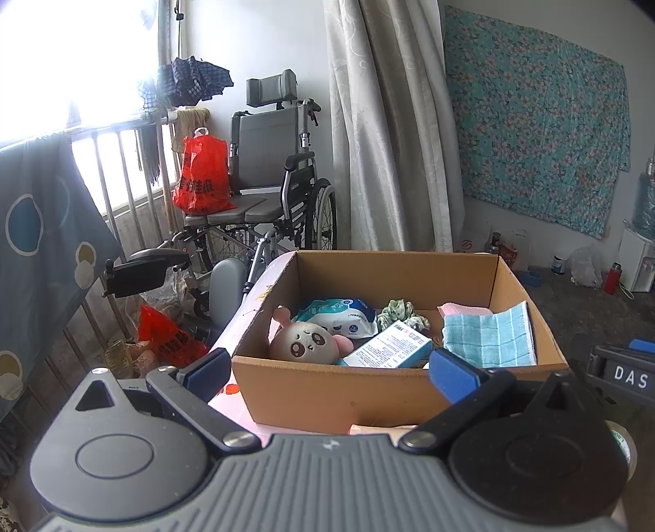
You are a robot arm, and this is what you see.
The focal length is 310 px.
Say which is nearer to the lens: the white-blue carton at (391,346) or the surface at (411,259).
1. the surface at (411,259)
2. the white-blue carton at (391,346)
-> 2.
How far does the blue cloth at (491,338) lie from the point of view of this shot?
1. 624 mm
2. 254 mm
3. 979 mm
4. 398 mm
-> 4.
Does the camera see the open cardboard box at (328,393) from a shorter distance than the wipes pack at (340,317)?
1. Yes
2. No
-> 1.
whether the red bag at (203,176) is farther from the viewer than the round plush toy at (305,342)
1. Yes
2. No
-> 1.
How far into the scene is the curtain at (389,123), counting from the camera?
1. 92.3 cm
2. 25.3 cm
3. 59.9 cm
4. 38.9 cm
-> 1.
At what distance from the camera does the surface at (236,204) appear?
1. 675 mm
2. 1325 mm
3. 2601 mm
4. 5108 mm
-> 2.
